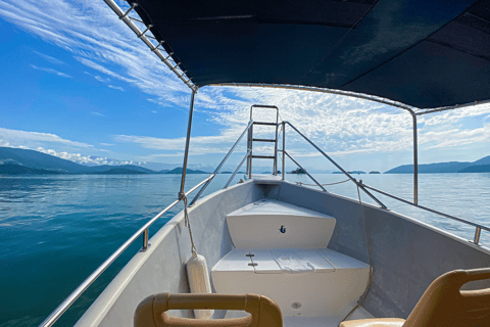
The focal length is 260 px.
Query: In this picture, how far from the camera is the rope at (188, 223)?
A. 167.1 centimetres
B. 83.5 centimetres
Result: A
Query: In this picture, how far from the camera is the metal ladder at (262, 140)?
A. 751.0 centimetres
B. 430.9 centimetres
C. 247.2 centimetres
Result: B
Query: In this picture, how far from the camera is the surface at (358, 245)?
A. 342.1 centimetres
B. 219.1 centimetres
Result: B
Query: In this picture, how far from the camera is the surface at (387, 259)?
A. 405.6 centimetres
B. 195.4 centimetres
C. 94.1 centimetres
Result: B
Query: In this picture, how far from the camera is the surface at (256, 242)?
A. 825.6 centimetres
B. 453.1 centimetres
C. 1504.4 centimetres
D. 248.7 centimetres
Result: D
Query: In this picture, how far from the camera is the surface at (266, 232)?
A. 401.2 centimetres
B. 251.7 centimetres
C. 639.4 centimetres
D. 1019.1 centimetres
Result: B
